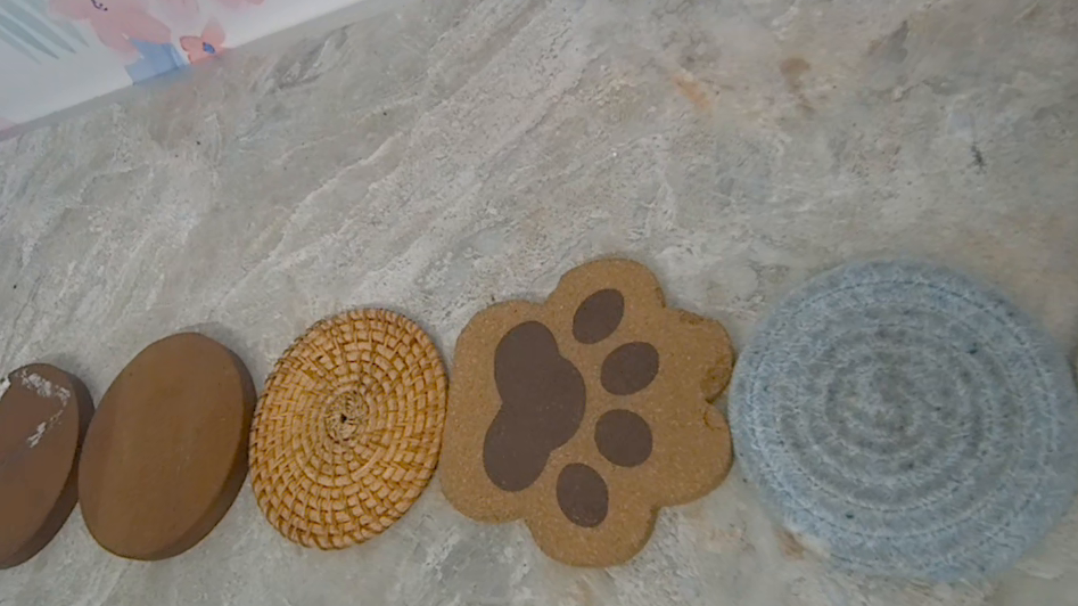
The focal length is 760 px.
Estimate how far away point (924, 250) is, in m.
0.28
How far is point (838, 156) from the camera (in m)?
0.30
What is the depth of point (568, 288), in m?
0.33
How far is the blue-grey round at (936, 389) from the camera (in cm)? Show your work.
Physical span: about 10.1 cm
Opposite edges: (807, 542), (1010, 302)
Span in pixels = sqrt((1010 - 807)^2 + (542 - 302)^2) = 314 px
Distance = focal length * physical span / span in pixels = 760 * 10.1 / 314 = 24.4 cm
